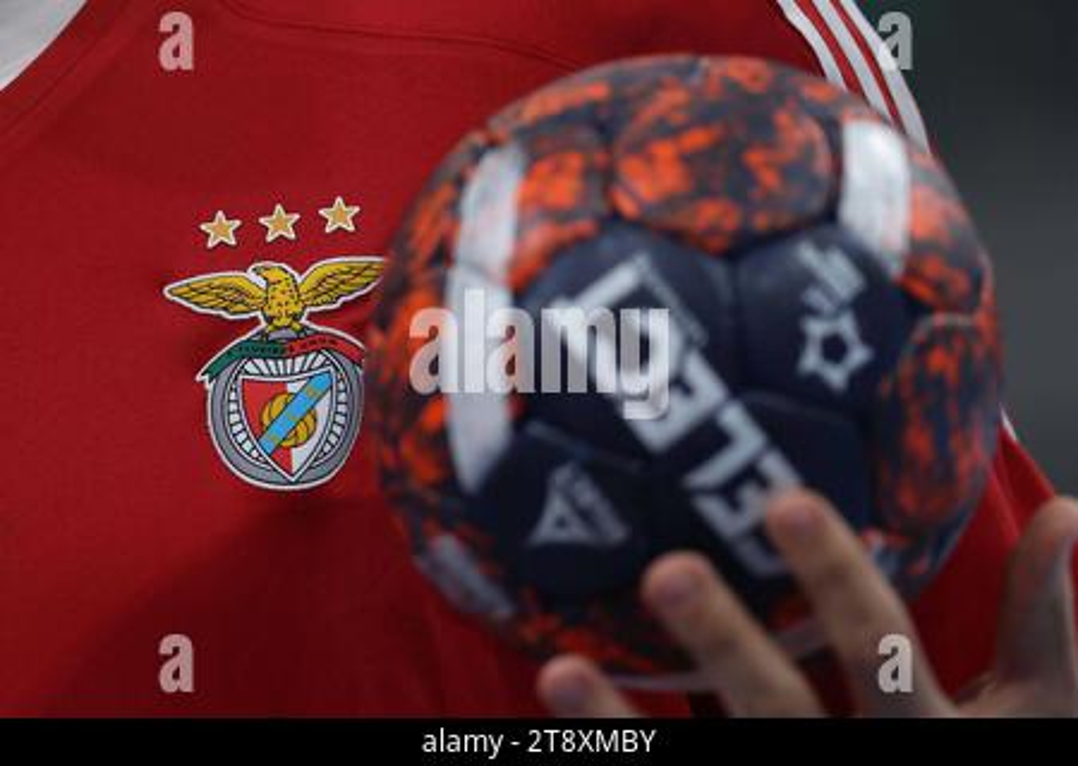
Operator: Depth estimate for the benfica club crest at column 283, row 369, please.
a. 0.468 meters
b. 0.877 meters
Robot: b
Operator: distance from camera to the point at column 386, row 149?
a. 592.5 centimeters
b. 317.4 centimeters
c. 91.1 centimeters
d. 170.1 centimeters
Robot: c
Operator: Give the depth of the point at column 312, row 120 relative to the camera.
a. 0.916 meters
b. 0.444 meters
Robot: a
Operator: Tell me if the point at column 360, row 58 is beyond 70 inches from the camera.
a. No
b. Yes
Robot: a
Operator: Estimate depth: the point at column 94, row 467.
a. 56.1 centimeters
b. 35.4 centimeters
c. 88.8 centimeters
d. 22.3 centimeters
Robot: c
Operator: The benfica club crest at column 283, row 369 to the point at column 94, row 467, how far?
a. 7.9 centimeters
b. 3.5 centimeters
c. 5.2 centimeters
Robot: a
